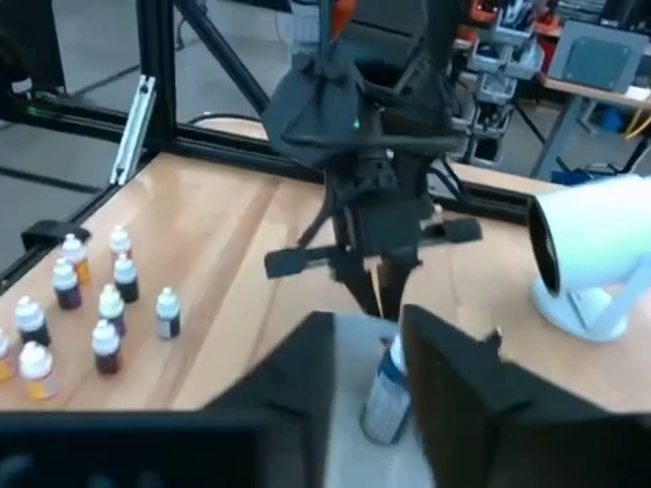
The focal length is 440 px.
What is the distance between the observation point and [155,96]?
1.936 ft

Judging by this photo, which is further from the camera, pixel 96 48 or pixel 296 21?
pixel 96 48

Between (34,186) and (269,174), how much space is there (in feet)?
5.72

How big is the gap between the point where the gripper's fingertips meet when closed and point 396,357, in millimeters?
190

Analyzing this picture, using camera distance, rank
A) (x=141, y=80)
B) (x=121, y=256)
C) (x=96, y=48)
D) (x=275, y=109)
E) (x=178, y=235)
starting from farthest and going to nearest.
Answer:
(x=96, y=48), (x=141, y=80), (x=178, y=235), (x=121, y=256), (x=275, y=109)

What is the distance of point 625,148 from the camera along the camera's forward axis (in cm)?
317.7

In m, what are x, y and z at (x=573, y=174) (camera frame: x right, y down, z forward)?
(1.434, -0.404, 2.530)

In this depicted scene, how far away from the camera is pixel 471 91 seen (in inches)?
79.58

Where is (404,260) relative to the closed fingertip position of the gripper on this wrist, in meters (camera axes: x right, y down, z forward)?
(0.049, -0.006, 0.220)

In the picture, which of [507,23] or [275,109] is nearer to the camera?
[275,109]

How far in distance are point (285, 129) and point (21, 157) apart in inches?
91.68

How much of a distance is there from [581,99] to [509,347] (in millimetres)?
2126

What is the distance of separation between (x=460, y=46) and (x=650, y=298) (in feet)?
5.56

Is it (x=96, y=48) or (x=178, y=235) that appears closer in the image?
(x=178, y=235)

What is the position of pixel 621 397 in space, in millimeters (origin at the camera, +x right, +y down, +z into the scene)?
(273, 142, 400)

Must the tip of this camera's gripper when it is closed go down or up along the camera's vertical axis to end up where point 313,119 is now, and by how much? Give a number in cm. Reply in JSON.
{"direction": "up", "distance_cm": 9.8}

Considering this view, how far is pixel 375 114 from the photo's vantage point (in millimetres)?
298

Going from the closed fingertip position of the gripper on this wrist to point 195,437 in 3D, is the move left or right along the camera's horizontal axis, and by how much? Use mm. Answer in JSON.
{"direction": "left", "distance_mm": 21}

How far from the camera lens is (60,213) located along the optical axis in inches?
69.98

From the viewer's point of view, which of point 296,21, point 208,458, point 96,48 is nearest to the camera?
point 208,458

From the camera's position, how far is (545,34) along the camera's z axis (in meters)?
1.90

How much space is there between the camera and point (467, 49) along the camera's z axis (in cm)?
192.1

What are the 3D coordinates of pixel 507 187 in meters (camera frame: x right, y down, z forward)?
(0.297, -0.091, 0.712)

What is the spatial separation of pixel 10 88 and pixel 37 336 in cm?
47.7

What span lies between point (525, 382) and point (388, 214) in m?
0.24

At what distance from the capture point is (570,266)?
16.00 inches

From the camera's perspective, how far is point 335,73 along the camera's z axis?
0.28 meters
